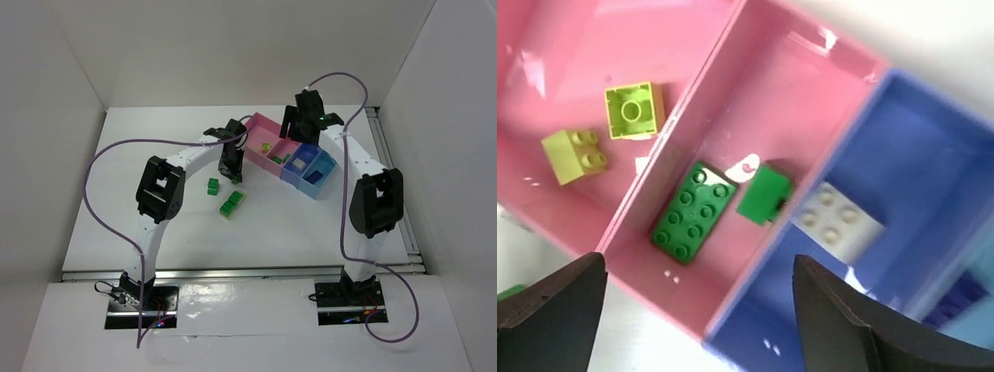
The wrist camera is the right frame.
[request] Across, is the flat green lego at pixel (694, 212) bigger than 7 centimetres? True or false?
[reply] false
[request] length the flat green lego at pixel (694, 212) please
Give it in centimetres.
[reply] 6.4 centimetres
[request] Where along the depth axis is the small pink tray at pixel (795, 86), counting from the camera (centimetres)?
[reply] 27.5 centimetres
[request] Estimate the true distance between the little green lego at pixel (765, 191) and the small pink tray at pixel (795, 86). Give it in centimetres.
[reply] 7.1 centimetres
